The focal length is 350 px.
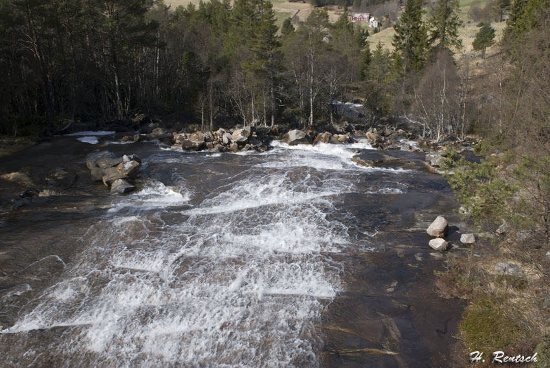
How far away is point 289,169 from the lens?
846 inches

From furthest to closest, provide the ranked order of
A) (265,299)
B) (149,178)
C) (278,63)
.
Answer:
(278,63) → (149,178) → (265,299)

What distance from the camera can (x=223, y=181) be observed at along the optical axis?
19422 mm

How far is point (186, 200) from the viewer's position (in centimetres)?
1683

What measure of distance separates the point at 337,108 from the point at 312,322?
132 ft

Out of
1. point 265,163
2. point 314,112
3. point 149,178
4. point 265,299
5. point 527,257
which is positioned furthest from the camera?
point 314,112

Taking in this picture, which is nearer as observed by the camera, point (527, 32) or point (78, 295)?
point (78, 295)

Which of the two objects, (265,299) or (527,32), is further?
(527,32)

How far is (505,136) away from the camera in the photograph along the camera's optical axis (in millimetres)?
22062

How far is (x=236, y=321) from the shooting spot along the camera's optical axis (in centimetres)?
876

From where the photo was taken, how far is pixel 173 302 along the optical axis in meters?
9.48

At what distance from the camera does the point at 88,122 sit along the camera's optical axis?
34625 mm

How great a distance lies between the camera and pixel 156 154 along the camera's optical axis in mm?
25188

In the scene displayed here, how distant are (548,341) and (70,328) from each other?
1043 cm

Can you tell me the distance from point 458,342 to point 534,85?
1506 centimetres

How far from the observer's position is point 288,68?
37906 mm

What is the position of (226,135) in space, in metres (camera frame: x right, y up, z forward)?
(-3.99, 3.97, 28.20)

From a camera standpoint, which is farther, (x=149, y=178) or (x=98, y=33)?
(x=98, y=33)

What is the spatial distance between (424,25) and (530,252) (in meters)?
47.4

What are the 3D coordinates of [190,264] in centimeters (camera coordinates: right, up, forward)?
(-272, -261, 1112)

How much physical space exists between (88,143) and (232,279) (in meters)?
22.9

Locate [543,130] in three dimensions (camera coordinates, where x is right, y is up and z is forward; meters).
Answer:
(11.83, 2.34, 15.23)

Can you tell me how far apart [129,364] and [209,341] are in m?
1.79
